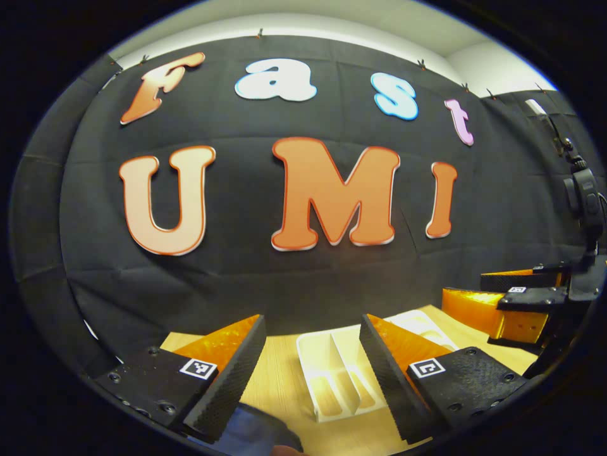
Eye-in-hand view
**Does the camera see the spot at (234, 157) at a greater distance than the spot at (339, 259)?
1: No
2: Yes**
1

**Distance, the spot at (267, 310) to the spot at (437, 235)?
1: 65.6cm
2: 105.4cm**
1

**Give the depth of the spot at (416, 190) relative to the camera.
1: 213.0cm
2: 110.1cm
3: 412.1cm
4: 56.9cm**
4

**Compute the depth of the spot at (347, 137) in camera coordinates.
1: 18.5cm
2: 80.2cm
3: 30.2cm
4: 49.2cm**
4

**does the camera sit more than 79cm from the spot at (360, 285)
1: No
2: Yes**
1

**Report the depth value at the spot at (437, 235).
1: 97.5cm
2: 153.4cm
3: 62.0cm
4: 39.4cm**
3

